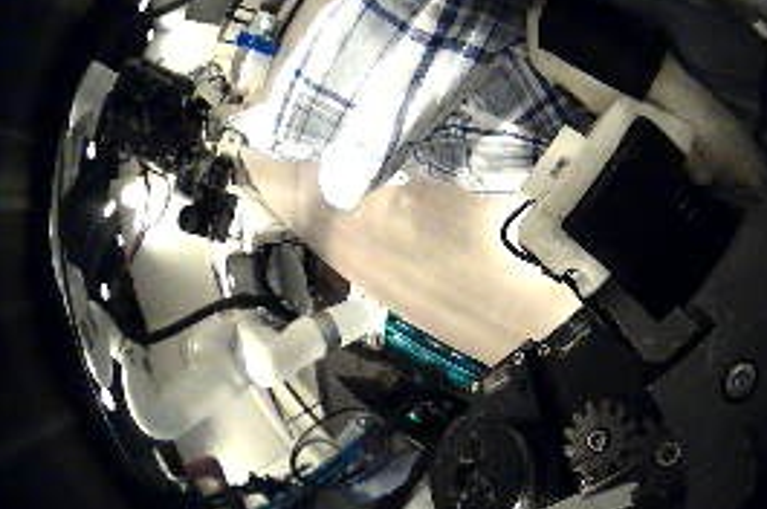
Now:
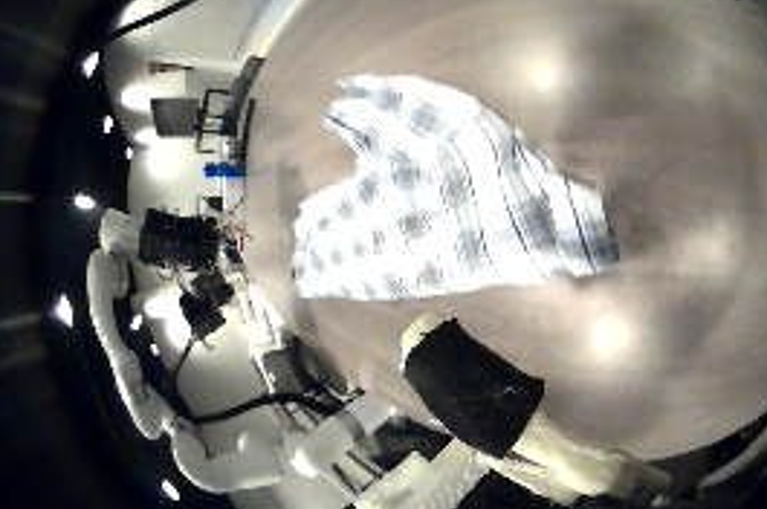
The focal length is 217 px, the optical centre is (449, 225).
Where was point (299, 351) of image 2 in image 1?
[268, 258]
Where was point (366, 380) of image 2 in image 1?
[367, 274]
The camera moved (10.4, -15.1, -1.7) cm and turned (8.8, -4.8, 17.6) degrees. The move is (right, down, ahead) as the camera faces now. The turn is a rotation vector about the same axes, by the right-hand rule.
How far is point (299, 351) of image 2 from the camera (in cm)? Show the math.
Match in image 1: (268, 258)
Lens distortion: too large to triangulate
Depth: about 130.0 cm
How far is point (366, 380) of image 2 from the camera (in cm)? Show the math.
Match in image 1: (367, 274)
Lens distortion: too large to triangulate
Depth: about 39.7 cm
